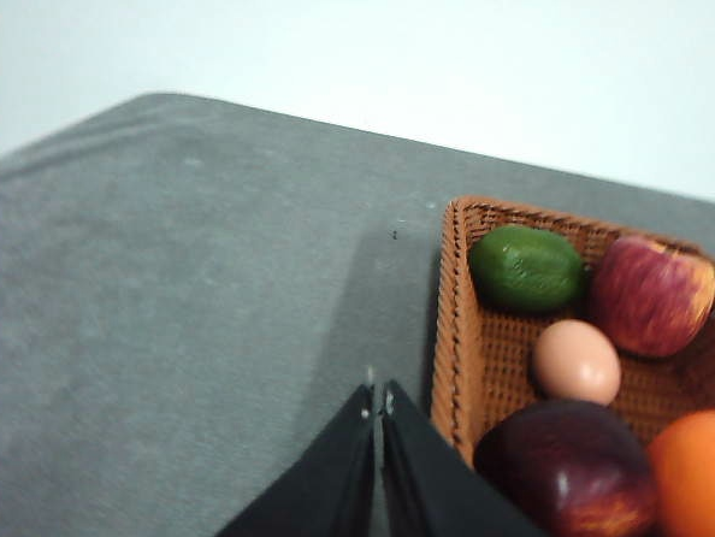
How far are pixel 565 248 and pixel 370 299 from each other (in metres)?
0.138

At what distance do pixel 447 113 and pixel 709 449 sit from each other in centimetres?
56.3

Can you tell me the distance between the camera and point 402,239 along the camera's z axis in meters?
0.478

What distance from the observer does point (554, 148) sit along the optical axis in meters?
0.703

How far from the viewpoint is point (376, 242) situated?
46.4 cm

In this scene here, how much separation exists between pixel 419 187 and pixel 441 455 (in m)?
0.514

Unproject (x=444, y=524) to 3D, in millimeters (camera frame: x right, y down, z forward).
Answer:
(12, 34, 73)

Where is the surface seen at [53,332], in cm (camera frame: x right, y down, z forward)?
(-16.8, 3.6, 31.4)

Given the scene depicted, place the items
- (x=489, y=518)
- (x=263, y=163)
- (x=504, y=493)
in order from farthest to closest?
(x=263, y=163) > (x=504, y=493) > (x=489, y=518)

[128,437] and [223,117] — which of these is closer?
[128,437]

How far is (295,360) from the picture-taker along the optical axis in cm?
32.3

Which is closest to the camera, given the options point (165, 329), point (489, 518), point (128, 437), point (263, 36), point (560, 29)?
point (489, 518)

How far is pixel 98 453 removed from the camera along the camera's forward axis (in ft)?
0.827

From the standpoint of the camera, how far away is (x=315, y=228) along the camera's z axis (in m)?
0.469

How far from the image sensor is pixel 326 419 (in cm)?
28.8

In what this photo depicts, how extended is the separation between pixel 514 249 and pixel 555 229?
0.073 metres

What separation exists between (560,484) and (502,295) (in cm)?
17.4

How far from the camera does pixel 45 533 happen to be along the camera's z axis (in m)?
0.217

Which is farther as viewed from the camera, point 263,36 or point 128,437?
point 263,36

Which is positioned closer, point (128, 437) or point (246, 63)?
point (128, 437)

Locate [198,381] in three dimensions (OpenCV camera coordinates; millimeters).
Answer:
(-85, 60, 299)

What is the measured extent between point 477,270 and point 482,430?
0.117 meters

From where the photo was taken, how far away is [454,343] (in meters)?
0.252
